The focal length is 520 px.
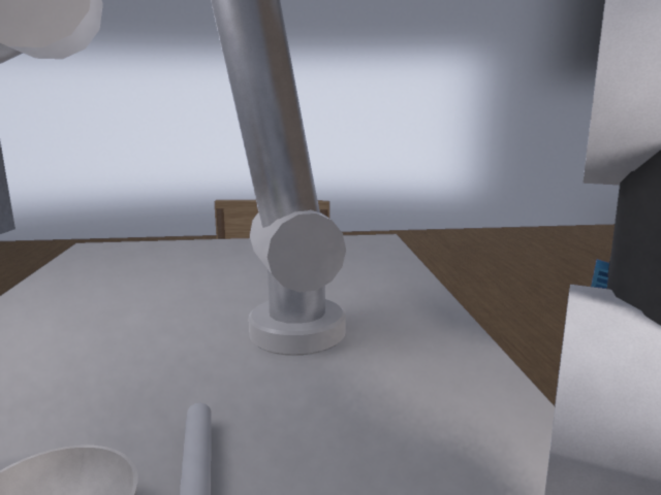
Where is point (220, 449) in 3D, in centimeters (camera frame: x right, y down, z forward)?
(-10.7, 19.6, 50.8)

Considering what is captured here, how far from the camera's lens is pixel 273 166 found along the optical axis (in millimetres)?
648

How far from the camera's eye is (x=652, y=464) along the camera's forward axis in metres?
0.18

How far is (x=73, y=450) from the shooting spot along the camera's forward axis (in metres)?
0.45

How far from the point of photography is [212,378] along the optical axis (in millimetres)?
637

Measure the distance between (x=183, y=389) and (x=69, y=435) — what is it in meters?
0.13

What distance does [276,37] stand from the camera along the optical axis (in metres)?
0.61

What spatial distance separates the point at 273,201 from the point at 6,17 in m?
0.34

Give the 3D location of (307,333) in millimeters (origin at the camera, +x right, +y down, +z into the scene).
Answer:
(-31, 113, 687)

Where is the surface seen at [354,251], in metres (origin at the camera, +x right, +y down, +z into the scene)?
(0.055, 0.008, 1.187)

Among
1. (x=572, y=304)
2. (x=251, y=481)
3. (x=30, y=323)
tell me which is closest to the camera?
(x=572, y=304)

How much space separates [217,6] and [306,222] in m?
0.27

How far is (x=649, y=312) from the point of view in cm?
20.4

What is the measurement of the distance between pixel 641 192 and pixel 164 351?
0.63m

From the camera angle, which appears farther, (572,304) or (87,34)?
(87,34)

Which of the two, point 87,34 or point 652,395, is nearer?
point 652,395

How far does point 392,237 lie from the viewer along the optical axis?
51.35 inches

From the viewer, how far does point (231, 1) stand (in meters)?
0.59

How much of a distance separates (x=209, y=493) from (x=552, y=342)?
257.8 centimetres

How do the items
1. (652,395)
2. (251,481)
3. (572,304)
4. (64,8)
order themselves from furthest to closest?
(251,481) > (64,8) > (572,304) > (652,395)

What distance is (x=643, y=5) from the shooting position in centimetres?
19.8

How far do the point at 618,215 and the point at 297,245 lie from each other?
18.14 inches

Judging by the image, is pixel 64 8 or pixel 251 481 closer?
pixel 64 8
